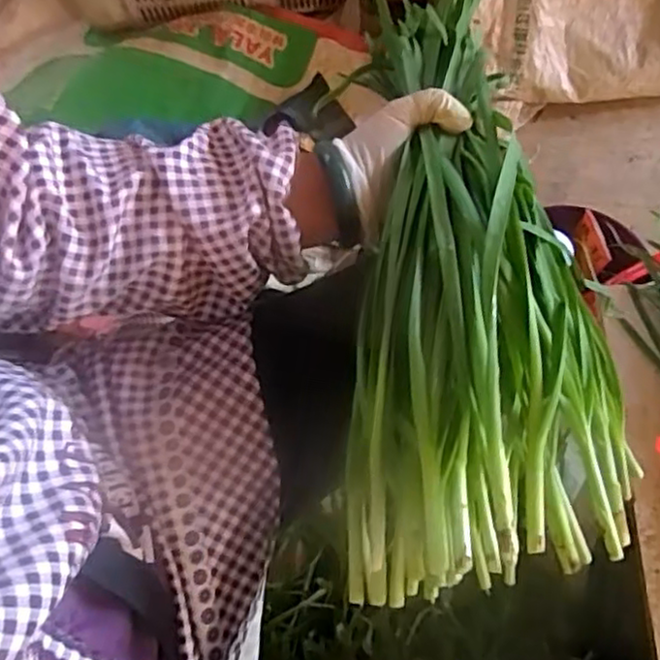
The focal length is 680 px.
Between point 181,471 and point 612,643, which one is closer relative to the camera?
point 181,471

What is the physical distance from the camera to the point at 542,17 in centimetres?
109.0

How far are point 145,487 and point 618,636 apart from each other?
1.637 feet

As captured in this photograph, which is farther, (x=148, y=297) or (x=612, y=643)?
(x=612, y=643)

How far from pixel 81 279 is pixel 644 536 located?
48.2 centimetres

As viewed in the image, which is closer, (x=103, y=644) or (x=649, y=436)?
(x=103, y=644)

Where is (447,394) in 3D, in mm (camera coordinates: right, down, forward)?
(64, 35, 360)

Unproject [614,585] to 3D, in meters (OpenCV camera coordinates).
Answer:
(0.297, 0.265, 0.677)

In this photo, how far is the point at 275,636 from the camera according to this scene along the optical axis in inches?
29.82

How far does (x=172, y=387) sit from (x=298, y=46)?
0.89 m

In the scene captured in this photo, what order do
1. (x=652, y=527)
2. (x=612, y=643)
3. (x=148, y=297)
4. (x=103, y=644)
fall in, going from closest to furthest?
1. (x=103, y=644)
2. (x=148, y=297)
3. (x=652, y=527)
4. (x=612, y=643)

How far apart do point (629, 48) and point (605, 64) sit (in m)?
0.05

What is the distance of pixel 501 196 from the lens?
1.281 feet

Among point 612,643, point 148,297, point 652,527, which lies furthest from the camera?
point 612,643

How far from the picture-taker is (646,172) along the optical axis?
43.32 inches

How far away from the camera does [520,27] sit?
109.4cm

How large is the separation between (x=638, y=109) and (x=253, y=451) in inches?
40.76

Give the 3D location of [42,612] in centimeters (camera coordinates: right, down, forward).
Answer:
(-10.1, 10.1, 25.8)

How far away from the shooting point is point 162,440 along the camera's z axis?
45.5 cm

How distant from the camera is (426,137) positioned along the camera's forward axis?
1.498 feet

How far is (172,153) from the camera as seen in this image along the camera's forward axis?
430 mm

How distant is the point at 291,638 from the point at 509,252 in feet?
1.82

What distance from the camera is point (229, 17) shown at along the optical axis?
3.808 feet
